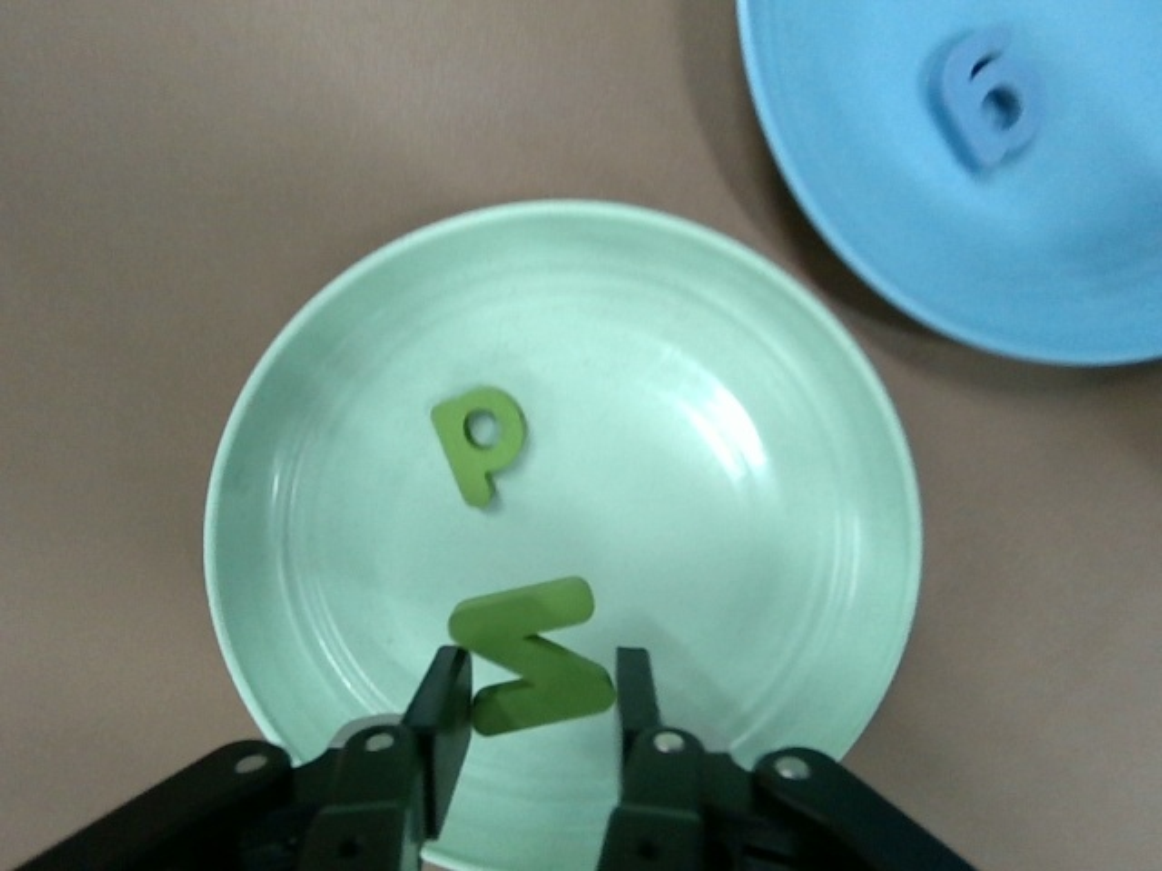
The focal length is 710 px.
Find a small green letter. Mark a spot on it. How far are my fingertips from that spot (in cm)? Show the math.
Where the fingertips would meet: at (542, 709), depth ≈ 16.4 cm
Small green letter: at (474, 461), depth ≈ 20.0 cm
Ahead = object depth − fingertip depth = 20.0 − 16.4 = 3.6 cm
Right of the fingertips ≈ -2.1 cm
Down from the fingertips ≈ -5.7 cm
Total distance = √(ahead² + right² + down²) = √(3.6² + (-2.1)² + (-5.7)²) = 7.1 cm
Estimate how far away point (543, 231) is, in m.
0.178
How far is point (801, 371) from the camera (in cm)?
19.1
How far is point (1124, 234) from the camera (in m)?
0.195
